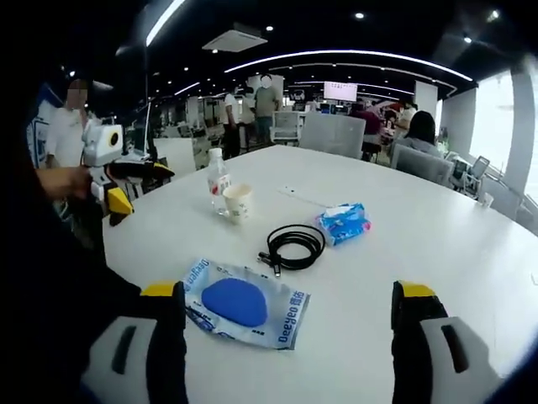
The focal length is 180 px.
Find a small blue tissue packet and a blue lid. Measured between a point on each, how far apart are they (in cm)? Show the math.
Small blue tissue packet: pixel (341, 221), depth: about 40.0 cm
Blue lid: pixel (245, 301), depth: about 25.0 cm
Difference in the image plane: about 22.7 cm
Depth difference = 40.0 - 25.0 = 15.0 cm
Straight-line distance = sqrt(difference in the image plane^2 + depth difference^2) = sqrt(22.7^2 + 15.0^2) = 27.2 cm
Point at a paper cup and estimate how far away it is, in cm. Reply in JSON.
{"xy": [237, 202], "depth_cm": 40.7}
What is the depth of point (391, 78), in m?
3.89
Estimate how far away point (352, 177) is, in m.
0.75
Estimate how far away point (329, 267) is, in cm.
33.1
